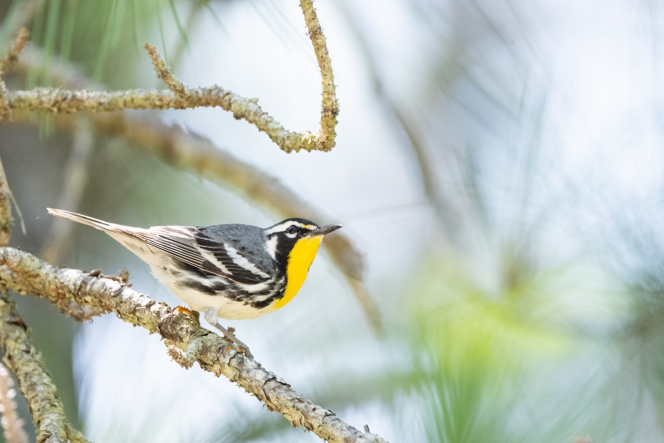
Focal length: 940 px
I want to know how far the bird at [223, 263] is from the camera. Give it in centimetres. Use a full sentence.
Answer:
From the lens, the bird at [223, 263] is about 41.0 cm away.
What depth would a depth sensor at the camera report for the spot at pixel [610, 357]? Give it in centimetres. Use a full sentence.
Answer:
From where the picture was taken, the spot at pixel [610, 357] is about 31.1 cm away.
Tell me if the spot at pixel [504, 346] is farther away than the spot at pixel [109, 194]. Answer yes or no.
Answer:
no
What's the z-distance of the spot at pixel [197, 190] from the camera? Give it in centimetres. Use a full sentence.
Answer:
The distance between the lens and the spot at pixel [197, 190] is 48.2 cm.
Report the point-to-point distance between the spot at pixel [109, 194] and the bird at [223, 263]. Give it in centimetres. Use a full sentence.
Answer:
The distance from the spot at pixel [109, 194] to the bird at [223, 263] is 10.8 cm.
